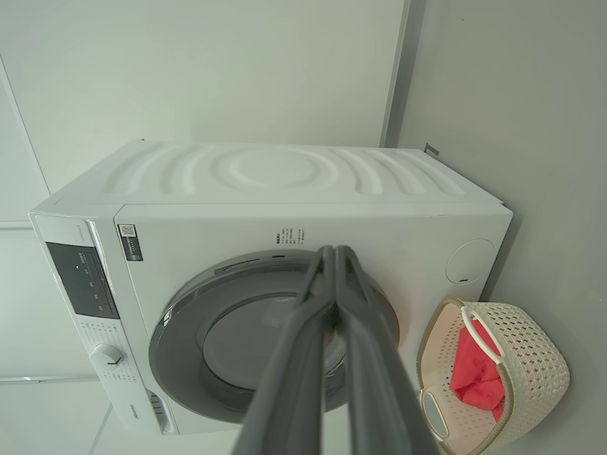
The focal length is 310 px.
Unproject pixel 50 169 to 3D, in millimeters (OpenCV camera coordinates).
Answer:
(-699, -160, 878)

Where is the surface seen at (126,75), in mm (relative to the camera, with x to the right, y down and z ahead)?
(-446, -382, 791)

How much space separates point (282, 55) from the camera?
0.807 meters

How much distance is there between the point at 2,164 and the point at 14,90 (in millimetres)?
214

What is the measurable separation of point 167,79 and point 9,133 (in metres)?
0.443

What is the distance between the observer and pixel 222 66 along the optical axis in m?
0.803

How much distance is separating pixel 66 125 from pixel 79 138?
4.3cm

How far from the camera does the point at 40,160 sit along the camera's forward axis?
865 millimetres

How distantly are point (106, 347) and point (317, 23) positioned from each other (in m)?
0.830

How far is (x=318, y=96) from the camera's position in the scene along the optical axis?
863 millimetres

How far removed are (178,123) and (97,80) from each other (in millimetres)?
210

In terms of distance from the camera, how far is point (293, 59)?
32.02 inches

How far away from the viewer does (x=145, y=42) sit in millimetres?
760

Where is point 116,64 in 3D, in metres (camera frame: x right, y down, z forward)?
(-0.462, -0.404, 0.777)

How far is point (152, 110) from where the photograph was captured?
834mm

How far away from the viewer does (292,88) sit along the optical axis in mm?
848

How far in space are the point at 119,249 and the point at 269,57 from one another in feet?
2.098

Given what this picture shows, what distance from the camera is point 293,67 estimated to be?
0.824 metres
